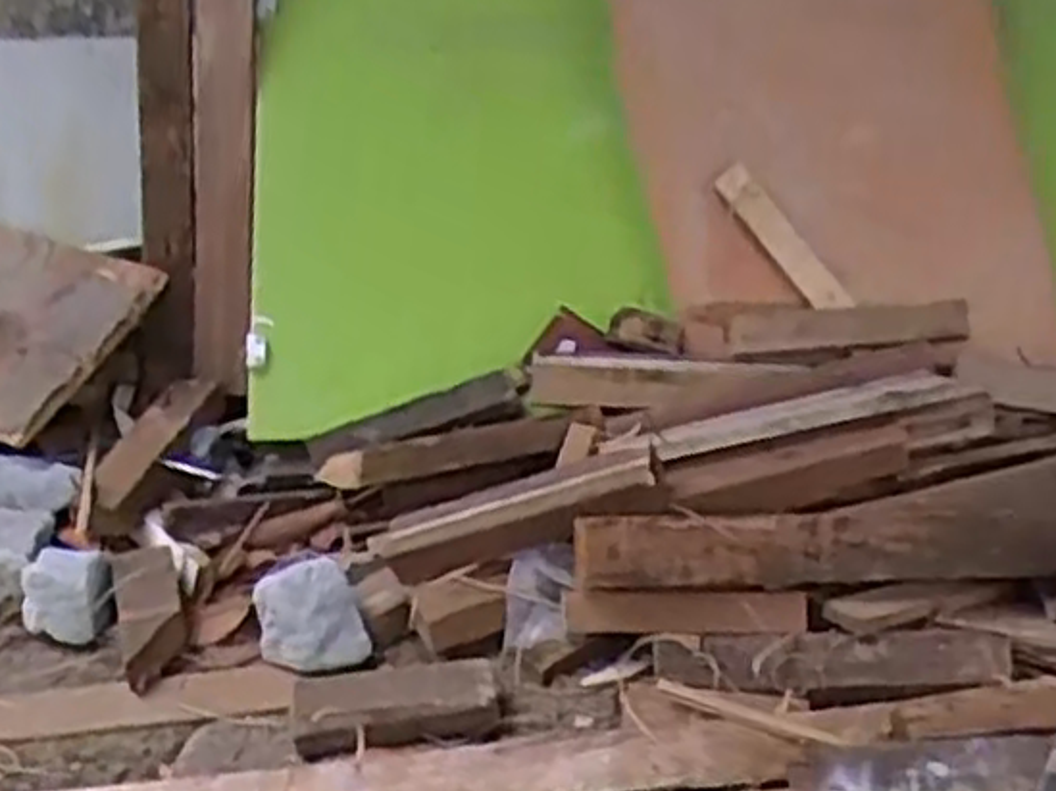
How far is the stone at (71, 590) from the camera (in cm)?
122.8
